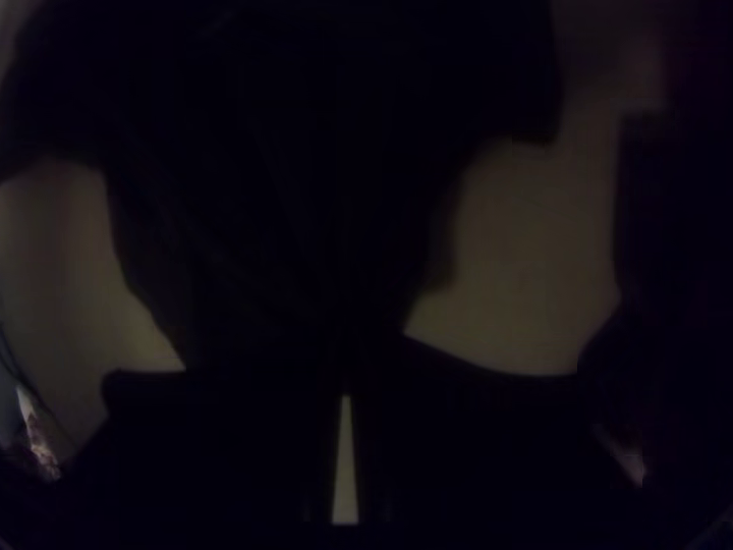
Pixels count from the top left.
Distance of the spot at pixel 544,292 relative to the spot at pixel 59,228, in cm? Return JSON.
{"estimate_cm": 35.0}

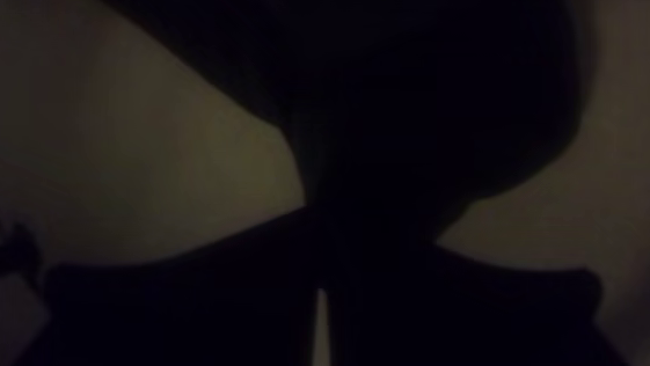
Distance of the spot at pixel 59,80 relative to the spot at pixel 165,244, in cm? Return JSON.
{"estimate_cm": 15.5}

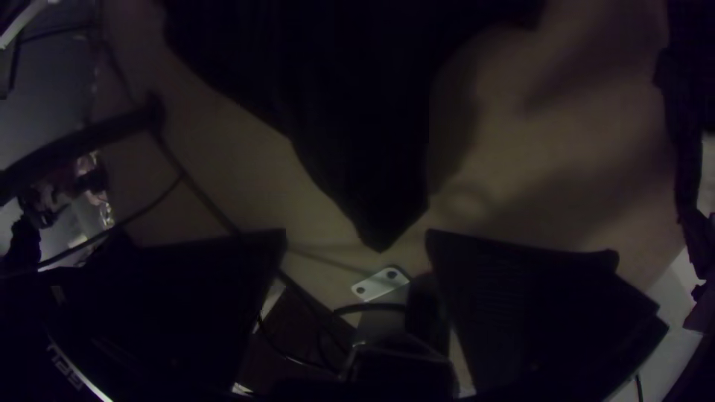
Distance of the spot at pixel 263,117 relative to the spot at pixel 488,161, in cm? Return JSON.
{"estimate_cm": 16.9}

